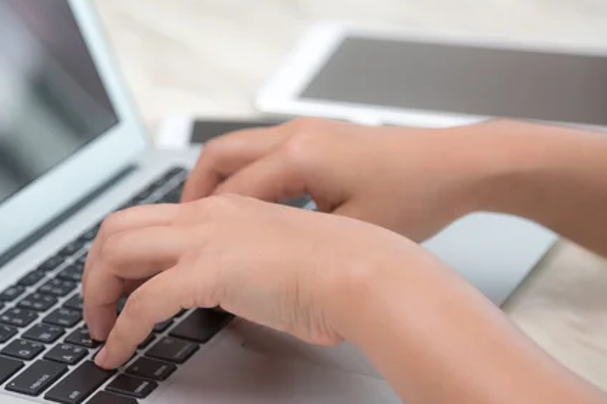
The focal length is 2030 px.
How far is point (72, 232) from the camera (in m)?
0.991
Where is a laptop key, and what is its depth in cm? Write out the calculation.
Location: (79, 384)
Endpoints: (49, 400), (112, 371)
Apparent span = sqrt((112 - 49)^2 + (400 - 371)^2) = 69 px
Physical span ≈ 2.9 cm
Distance from the camera = focal length * physical span / apparent span = 2030 * 2.9 / 69 = 85.3 cm
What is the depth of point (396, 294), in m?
0.811
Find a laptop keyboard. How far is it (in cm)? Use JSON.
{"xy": [62, 340], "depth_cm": 89.1}
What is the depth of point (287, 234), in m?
0.845
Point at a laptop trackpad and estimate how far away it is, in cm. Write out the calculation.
Location: (302, 350)
Endpoints: (231, 328), (379, 374)
Apparent span = sqrt((379 - 231)^2 + (374 - 328)^2) = 155 px
Physical span ≈ 6.7 cm
Distance from the camera = focal length * physical span / apparent span = 2030 * 6.7 / 155 = 87.7 cm
